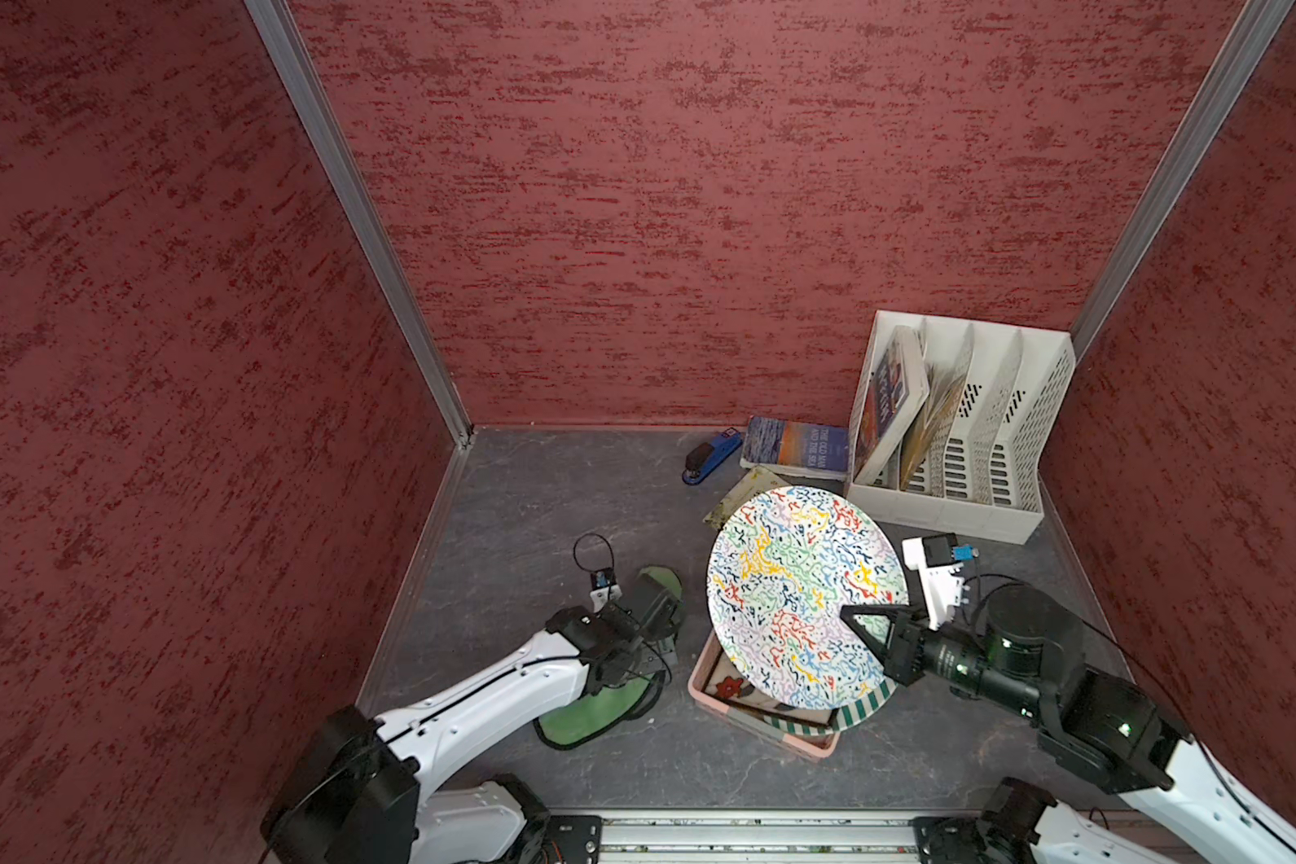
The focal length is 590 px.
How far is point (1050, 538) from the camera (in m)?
1.094
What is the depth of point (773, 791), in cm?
80.2
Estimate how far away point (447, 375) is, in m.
1.145
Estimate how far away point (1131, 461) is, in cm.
96.7
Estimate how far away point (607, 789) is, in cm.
80.3
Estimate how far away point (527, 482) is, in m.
1.151
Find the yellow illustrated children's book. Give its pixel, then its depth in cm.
(941, 403), 96.3 cm
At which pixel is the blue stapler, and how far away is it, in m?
(709, 457), 1.136 m
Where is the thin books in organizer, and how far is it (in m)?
(900, 382), 0.976 m
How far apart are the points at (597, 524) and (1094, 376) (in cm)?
93.4
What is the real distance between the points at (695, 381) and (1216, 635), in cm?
90.8
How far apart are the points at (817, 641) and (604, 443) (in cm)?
69.9
